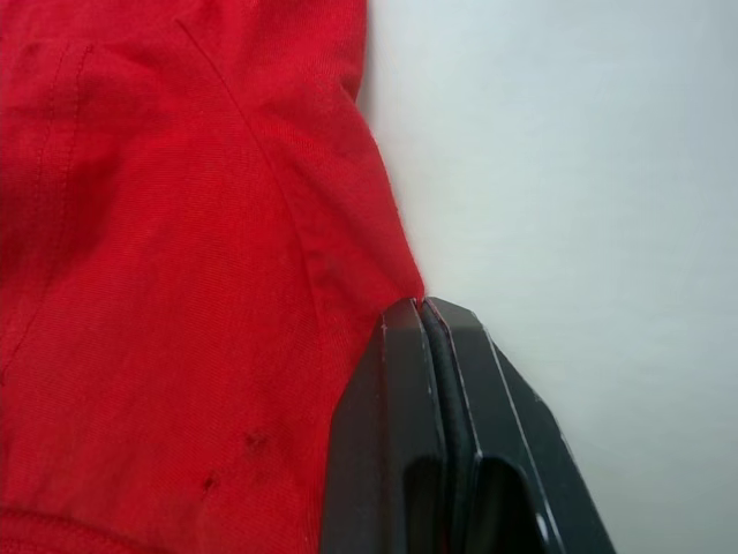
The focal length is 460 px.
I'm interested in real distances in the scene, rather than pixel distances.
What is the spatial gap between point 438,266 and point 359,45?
0.059 meters

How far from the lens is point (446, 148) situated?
109 mm

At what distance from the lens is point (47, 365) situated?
0.344ft

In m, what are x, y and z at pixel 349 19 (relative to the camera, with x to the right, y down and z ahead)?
(-0.005, -0.064, 0.113)

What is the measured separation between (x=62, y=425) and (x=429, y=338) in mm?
85

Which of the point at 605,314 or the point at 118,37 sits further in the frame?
the point at 118,37

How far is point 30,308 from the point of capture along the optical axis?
0.110 meters

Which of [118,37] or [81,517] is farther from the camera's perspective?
[118,37]

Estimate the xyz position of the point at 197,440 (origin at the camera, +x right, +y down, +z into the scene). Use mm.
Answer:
(-35, 34, 93)

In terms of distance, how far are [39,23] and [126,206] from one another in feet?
0.252

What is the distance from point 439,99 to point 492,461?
8.6cm

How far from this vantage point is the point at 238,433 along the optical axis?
9.1 cm

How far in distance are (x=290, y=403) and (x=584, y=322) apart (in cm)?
6.0

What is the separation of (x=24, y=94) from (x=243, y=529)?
0.125m

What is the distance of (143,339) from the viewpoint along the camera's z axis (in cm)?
10.4

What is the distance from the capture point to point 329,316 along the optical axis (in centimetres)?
9.3

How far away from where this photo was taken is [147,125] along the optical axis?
120 mm

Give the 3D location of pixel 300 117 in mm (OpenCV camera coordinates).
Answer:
(-16, -37, 105)

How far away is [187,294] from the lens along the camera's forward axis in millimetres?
105

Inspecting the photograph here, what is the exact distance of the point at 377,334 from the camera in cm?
7.7
